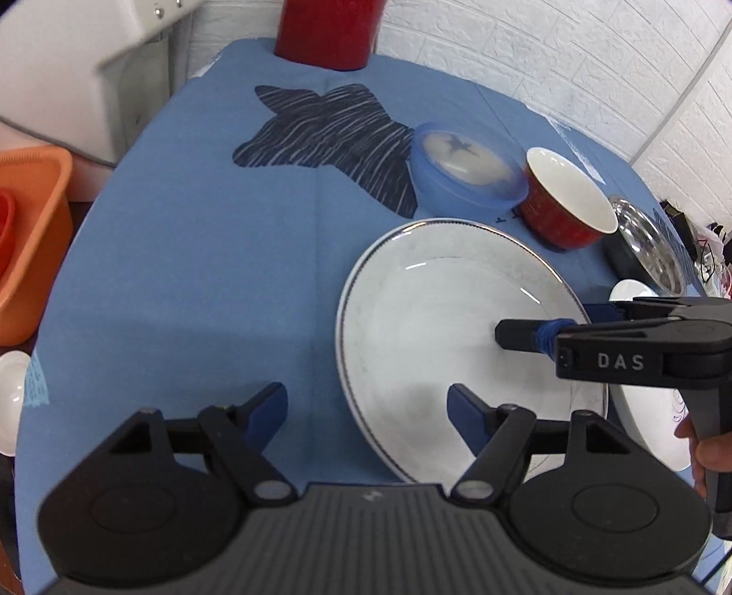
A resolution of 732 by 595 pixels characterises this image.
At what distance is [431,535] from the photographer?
47 mm

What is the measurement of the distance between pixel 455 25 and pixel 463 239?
463mm

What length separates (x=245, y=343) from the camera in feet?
0.563

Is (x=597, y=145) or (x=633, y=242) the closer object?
(x=633, y=242)

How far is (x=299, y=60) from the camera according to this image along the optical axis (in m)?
0.370

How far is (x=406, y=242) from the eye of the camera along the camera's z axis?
0.200m

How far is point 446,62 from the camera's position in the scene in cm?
48.3

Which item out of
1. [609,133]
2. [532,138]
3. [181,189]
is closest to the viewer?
[181,189]

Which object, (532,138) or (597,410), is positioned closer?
(597,410)

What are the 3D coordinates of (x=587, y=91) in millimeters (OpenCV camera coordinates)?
(436, -416, 492)

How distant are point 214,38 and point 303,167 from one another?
1.348 feet

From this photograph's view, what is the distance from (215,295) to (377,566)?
170 millimetres

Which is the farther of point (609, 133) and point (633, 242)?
point (609, 133)

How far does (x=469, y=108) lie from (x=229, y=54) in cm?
34.6

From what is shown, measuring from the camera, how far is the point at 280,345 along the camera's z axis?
17.7 centimetres

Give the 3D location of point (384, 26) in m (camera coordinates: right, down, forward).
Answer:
(0.026, -0.434, 0.428)

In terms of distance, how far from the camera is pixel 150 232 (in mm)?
190

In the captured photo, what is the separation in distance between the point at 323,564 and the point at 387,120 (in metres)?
0.372

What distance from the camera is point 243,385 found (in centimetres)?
16.0

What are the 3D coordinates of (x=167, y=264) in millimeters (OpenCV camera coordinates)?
(-119, -20, 182)

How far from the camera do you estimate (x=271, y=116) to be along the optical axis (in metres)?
0.286

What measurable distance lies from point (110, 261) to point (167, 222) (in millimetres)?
46

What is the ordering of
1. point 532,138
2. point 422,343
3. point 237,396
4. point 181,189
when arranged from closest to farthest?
point 237,396
point 422,343
point 181,189
point 532,138
